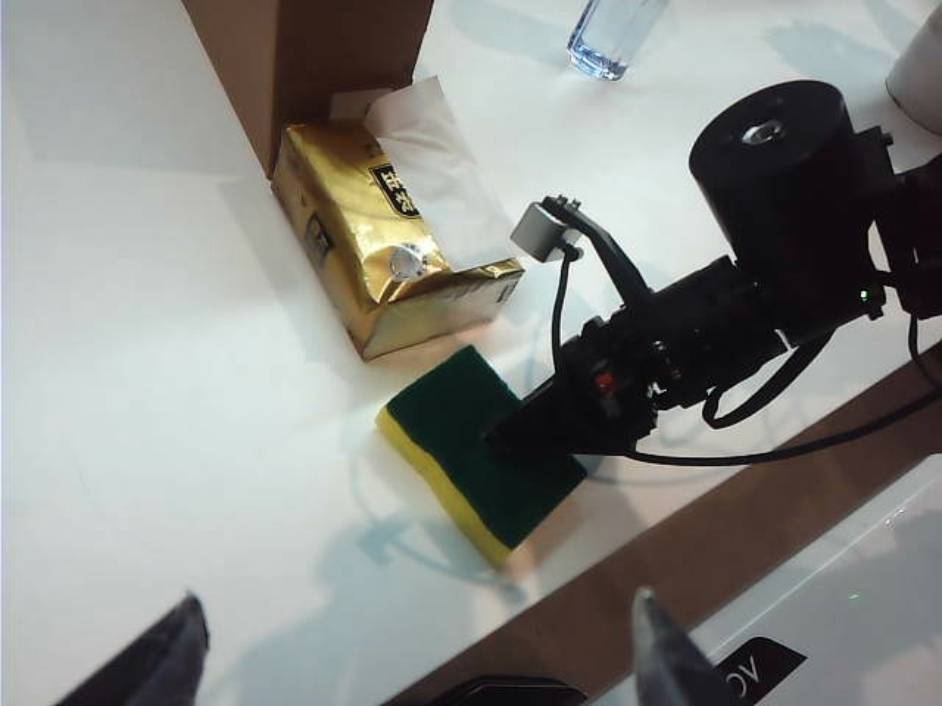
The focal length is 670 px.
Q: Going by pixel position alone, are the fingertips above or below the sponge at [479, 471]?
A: below
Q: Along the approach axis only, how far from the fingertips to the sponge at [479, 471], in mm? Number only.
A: 215
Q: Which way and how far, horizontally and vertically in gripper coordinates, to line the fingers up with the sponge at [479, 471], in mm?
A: 5 to the right / 146 down
